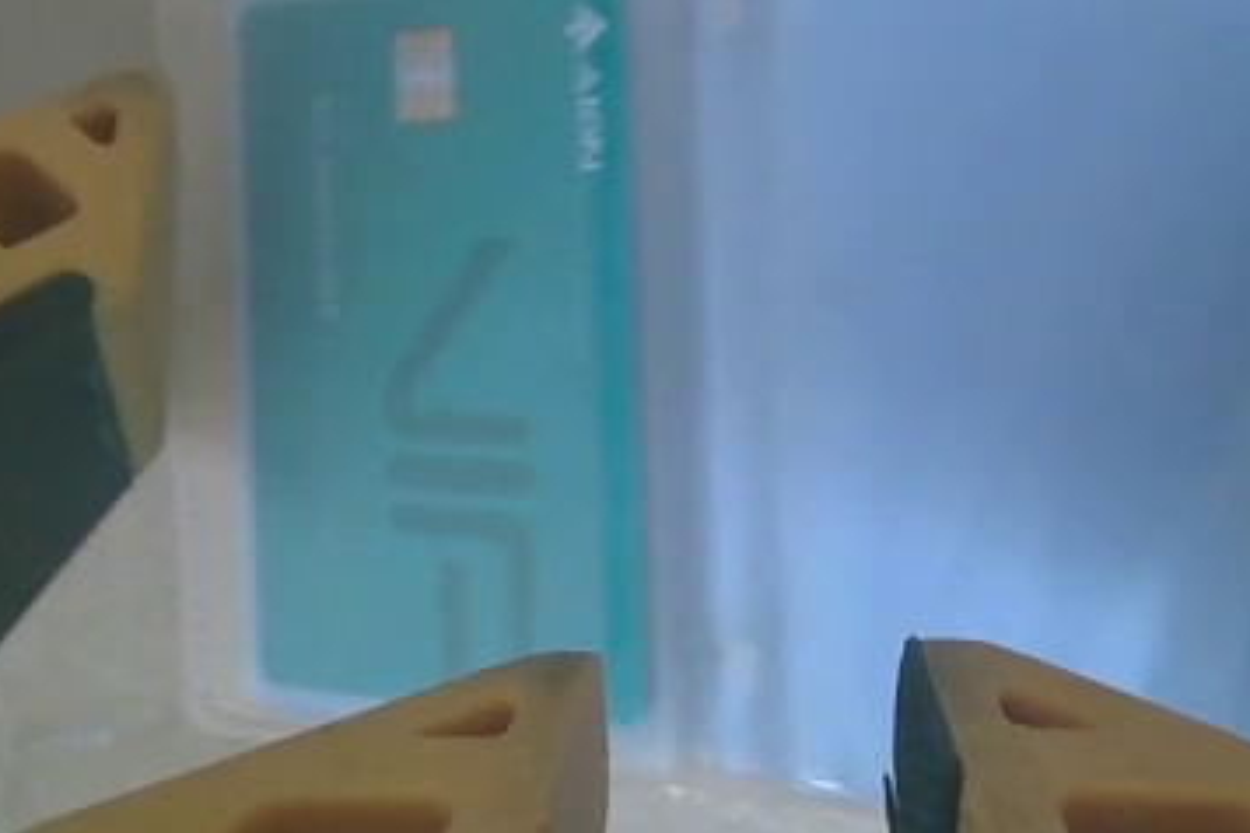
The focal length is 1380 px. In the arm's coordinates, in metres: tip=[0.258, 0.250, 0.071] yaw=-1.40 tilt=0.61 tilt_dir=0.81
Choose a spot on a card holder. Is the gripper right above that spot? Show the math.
Card holder: at (1041, 323)
Spot straight below the gripper: (963, 547)
Offset right in the image: about 0.009 m
Offset up in the image: about 0.023 m
Image right, in the arm's axes = (cos(yaw), sin(yaw)) = (cos(-1.40), sin(-1.40)) = (0.170, -0.985)
Image up, in the arm's axes = (-sin(yaw), cos(yaw)) = (0.985, 0.170)
Move = offset right * image right + offset up * image up = 0.009 * (0.170, -0.985) + 0.023 * (0.985, 0.170) = (0.024, -0.005) m
New position = tip + move = (0.258, 0.250) + (0.024, -0.005) = (0.282, 0.245) m
Length of the move = sqrt(0.024^2 + (-0.005)^2) = 0.025 m
Lined up (within 0.02 m)? 0.025 >= 0.02, so no
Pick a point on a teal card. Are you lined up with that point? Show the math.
Teal card: at (439, 348)
Spot straight below the gripper: (963, 547)
Offset right in the image: about -0.065 m
Offset up in the image: about 0.018 m
Image right, in the arm's axes = (cos(yaw), sin(yaw)) = (cos(-1.40), sin(-1.40)) = (0.170, -0.985)
Image up, in the arm's axes = (-sin(yaw), cos(yaw)) = (0.985, 0.170)
Move = offset right * image right + offset up * image up = -0.065 * (0.170, -0.985) + 0.018 * (0.985, 0.170) = (0.007, 0.067) m
New position = tip + move = (0.258, 0.250) + (0.007, 0.067) = (0.265, 0.317) m
Length of the move = sqrt(0.007^2 + 0.067^2) = 0.067 m
Lined up (within 0.02 m)? 0.067 >= 0.02, so no
